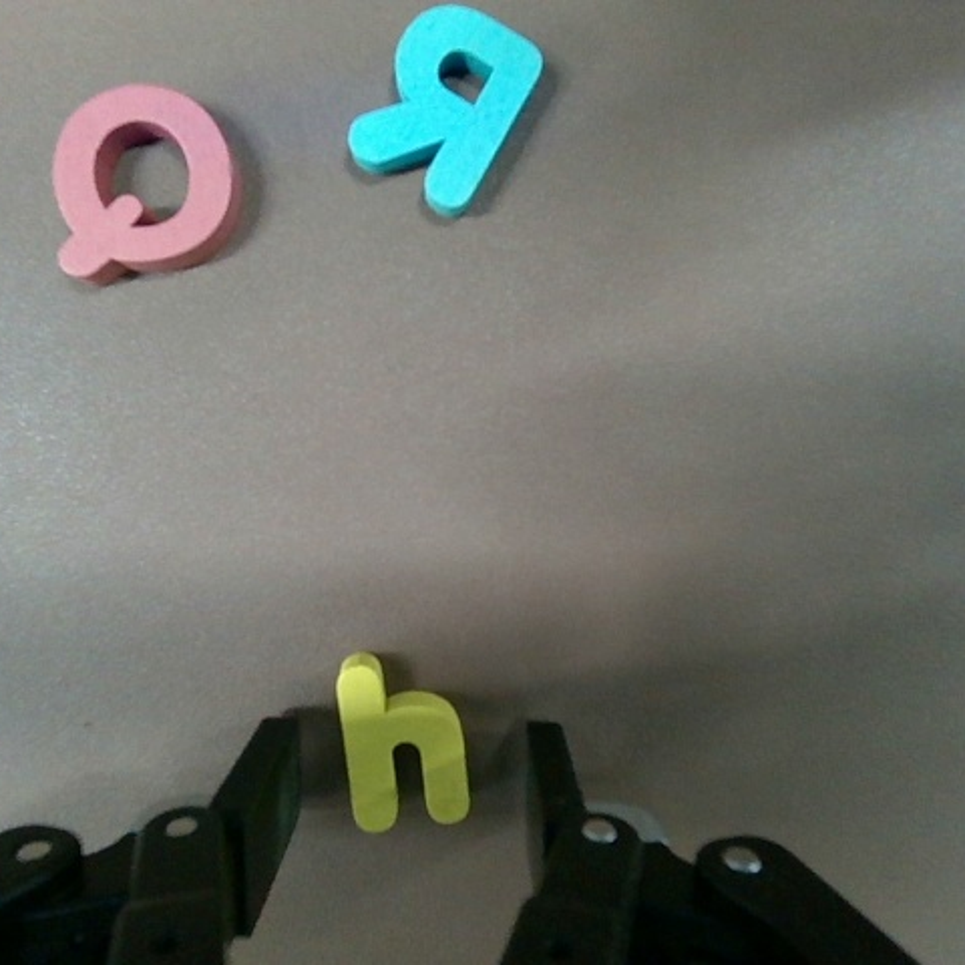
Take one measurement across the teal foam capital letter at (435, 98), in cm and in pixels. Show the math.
Actual span ~ 2.3 cm
Edge pixels: (397, 77), (506, 139)
Span in the image = sqrt((506 - 397)**2 + (139 - 77)**2) = 125 px
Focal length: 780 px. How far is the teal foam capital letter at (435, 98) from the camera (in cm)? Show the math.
Distance = focal length * actual span / span in the image = 780 * 2.3 / 125 = 14.4 cm
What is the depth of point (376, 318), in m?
0.152
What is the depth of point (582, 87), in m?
0.151
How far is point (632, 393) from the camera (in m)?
0.155
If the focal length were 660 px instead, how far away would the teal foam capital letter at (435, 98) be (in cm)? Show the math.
Distance = focal length * actual span / span in the image = 660 * 2.3 / 125 = 12.1 cm
